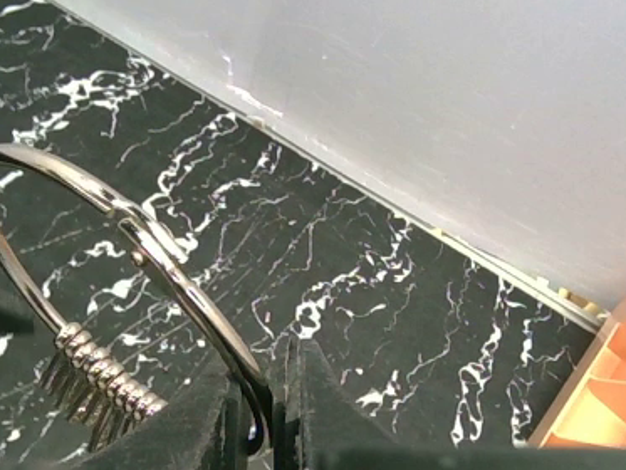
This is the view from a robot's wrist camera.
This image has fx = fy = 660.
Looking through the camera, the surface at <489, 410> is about 57 cm away.
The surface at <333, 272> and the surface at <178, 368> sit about 18 cm from each other.
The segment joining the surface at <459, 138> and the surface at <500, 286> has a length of 16 cm.
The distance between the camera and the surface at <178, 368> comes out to 51 cm.
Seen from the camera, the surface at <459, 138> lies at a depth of 66 cm.
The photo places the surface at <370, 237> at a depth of 66 cm.
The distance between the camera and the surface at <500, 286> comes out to 68 cm.
